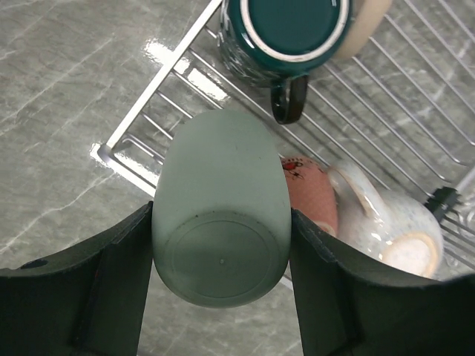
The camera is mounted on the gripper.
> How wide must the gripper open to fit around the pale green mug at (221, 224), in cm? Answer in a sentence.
The real width of the pale green mug at (221, 224) is roughly 5.7 cm.
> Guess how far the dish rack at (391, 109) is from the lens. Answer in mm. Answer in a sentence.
From where the picture was taken, the dish rack at (391, 109) is about 337 mm away.
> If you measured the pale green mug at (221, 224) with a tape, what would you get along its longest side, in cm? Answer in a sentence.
The physical length of the pale green mug at (221, 224) comes to roughly 10.2 cm.
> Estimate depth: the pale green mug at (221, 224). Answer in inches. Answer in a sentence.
In this image, the depth of the pale green mug at (221, 224) is roughly 4.2 in.
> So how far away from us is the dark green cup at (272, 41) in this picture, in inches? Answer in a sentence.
The dark green cup at (272, 41) sits 7.2 in from the camera.
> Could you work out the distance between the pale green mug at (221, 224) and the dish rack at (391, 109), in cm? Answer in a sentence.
The actual distance between the pale green mug at (221, 224) and the dish rack at (391, 109) is close to 31.1 cm.
